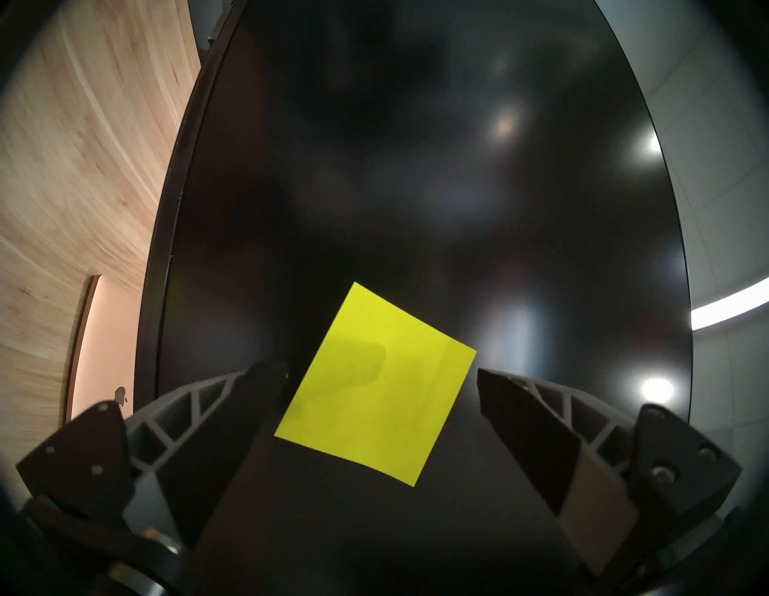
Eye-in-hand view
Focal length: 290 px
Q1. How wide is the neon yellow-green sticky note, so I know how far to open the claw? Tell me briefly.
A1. 2.9 inches, roughly.

